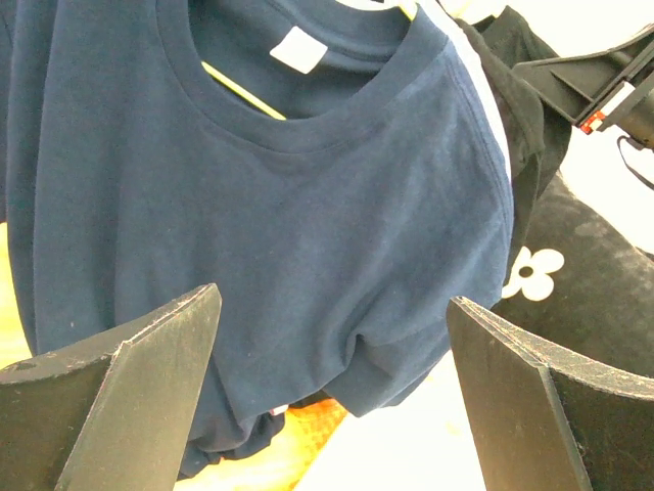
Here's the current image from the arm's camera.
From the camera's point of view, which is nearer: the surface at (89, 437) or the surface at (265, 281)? the surface at (89, 437)
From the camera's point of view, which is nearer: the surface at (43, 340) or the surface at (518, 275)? the surface at (43, 340)
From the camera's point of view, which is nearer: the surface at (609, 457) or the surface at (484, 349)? the surface at (609, 457)
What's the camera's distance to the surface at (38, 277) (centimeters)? 30.4 centimeters
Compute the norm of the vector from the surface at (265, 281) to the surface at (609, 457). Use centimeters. 24.3 centimeters
